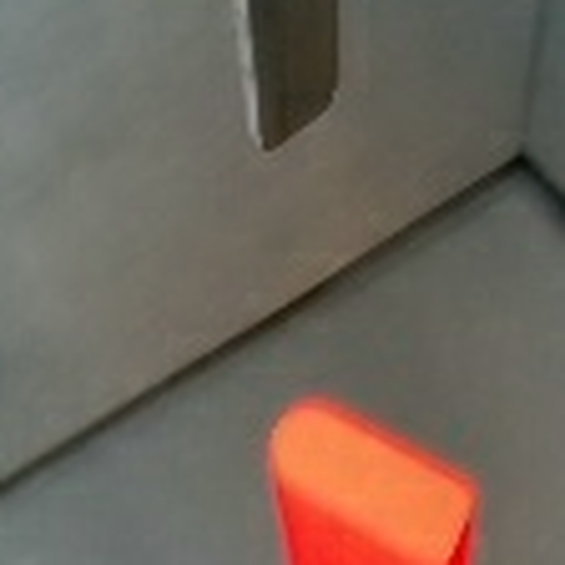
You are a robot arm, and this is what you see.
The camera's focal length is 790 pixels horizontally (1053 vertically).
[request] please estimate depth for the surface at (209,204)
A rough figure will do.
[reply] Close to 35 centimetres.
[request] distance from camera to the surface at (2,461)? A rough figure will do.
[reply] About 32 centimetres from the camera.
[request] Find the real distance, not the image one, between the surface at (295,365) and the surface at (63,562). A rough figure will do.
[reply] Close to 11 centimetres.
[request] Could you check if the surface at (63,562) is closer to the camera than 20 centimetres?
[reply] No
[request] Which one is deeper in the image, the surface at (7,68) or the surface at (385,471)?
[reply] The farther one is the surface at (7,68).
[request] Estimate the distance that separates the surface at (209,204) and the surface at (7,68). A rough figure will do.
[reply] They're about 8 centimetres apart.
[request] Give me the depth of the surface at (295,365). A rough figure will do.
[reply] About 35 centimetres.
